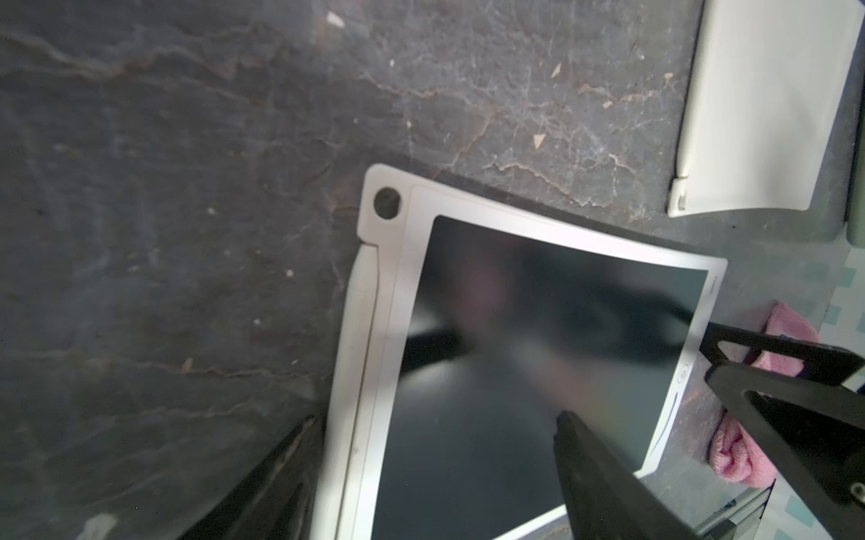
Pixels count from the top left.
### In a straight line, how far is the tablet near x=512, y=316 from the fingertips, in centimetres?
5.0 cm

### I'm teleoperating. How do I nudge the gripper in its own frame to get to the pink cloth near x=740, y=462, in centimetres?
right by 28.6 cm, down by 19.4 cm and forward by 11.0 cm

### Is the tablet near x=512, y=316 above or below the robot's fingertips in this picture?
above

